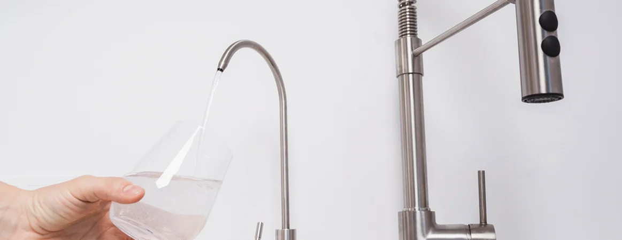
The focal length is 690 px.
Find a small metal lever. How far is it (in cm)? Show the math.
Position in the image: (482, 196)
Endpoints: (481, 170), (483, 224)
Size in the image = sqrt((483 - 481)^2 + (224 - 170)^2) = 54 px
Real size ≈ 5.8 cm
Depth = focal length * real size / size in the image = 690 * 5.8 / 54 = 74.1 cm
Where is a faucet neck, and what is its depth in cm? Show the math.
Position in the image: (283, 121)
Endpoints: (251, 41), (294, 237)
Size in the image = sqrt((294 - 251)^2 + (237 - 41)^2) = 201 px
Real size ≈ 23.4 cm
Depth = focal length * real size / size in the image = 690 * 23.4 / 201 = 80.3 cm
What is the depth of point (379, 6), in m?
0.927
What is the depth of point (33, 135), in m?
0.912
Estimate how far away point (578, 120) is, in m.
0.883
